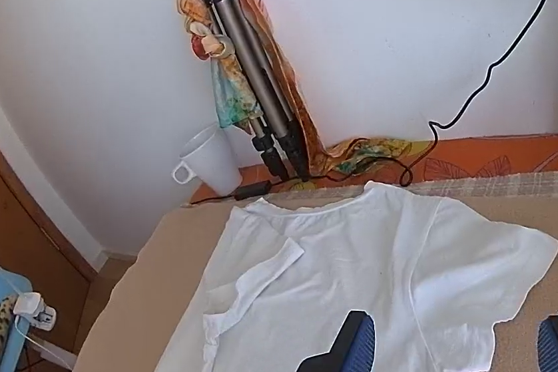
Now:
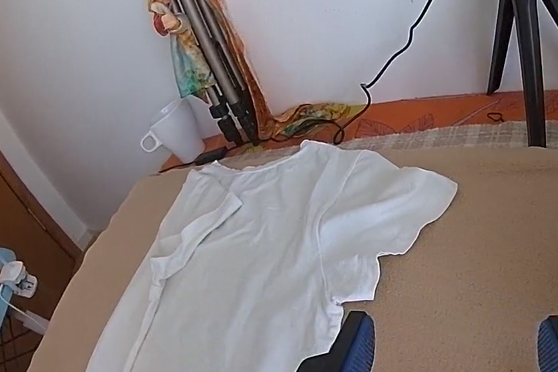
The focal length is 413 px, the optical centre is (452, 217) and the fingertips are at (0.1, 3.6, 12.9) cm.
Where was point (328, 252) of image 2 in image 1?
[425, 317]
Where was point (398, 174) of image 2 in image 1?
[494, 230]
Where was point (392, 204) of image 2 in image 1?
[494, 265]
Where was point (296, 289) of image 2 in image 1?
[394, 358]
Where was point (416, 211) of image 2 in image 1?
[518, 271]
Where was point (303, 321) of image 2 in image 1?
out of view
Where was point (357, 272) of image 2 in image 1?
[467, 342]
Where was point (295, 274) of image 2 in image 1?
[390, 341]
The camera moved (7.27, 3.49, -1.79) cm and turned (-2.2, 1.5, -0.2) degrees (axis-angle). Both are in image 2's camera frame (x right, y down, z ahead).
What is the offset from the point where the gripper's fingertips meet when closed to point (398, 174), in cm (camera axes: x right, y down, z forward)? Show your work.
In image 1: (494, 230)
Lens distortion: small
Corrected for the turn = (494, 230) rotated by (2.2, -1.5, 0.2) degrees = (483, 214)
Shift in x = 483 - 398 = 85 px
Pixels from centre = 483 - 452 = 31 px
Depth = (focal length × move right - pixels from centre × move ahead) / shift = (413 × 7.27 - 31 × (-1.79)) / 85 = (3002.51 - (-55.49)) / 85 = 3058 / 85 = 36.0 cm
Right of the camera = (x - centre x) × depth / focal length = (398 - 452) × 36.0 / 413 = -4.7 cm
Down from the camera = (y - centre y) × depth / focal length = (174 - 217) × 36.0 / 413 = -3.7 cm
Offset = (right, down, depth) - fingertips = (-4.7, -3.7, 36.0) - (0.1, 3.6, 12.9) = (-4.8, -7.3, 23.1) cm
Between the fingers? no
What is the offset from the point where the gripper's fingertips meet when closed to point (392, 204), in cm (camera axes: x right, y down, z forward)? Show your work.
In image 1: (494, 265)
Lens distortion: small
Corrected for the turn = (494, 265) rotated by (2.2, -1.5, 0.2) degrees = (483, 249)
Shift in x = 483 - 392 = 91 px
Pixels from centre = 483 - 452 = 31 px
Depth = (focal length × move right - pixels from centre × move ahead) / shift = (413 × 7.27 - 31 × (-1.79)) / 91 = (3002.51 - (-55.49)) / 91 = 3058 / 91 = 33.6 cm
Right of the camera = (x - centre x) × depth / focal length = (392 - 452) × 33.6 / 413 = -4.9 cm
Down from the camera = (y - centre y) × depth / focal length = (204 - 217) × 33.6 / 413 = -1.1 cm
Offset = (right, down, depth) - fingertips = (-4.9, -1.1, 33.6) - (0.1, 3.6, 12.9) = (-5.0, -4.7, 20.7) cm
Between the fingers? no
